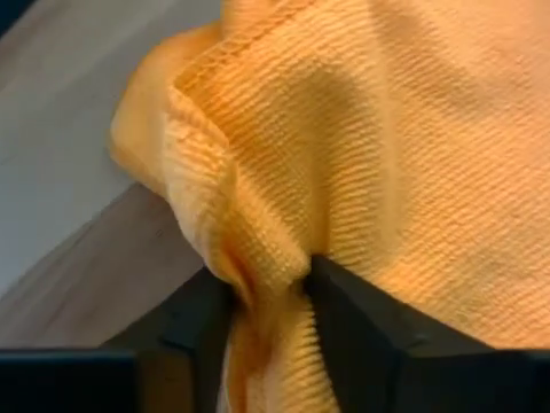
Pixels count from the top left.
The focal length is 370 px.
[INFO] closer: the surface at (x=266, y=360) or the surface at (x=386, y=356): The surface at (x=386, y=356)
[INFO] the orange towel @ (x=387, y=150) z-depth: 4.2 inches
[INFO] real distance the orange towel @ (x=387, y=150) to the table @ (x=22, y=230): 4.3 inches
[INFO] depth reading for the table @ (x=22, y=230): 4.1 inches
